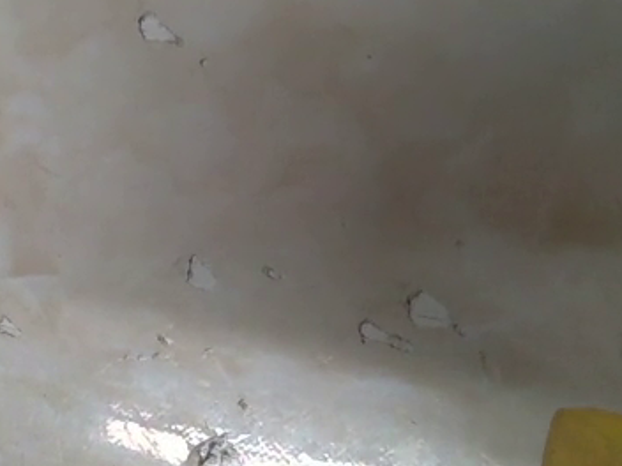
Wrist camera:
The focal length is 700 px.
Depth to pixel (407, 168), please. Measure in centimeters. 13.3
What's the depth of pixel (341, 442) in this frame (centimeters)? 14.2
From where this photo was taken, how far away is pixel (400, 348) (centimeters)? 13.6
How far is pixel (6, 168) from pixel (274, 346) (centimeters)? 7.9
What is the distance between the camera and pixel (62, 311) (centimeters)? 16.0
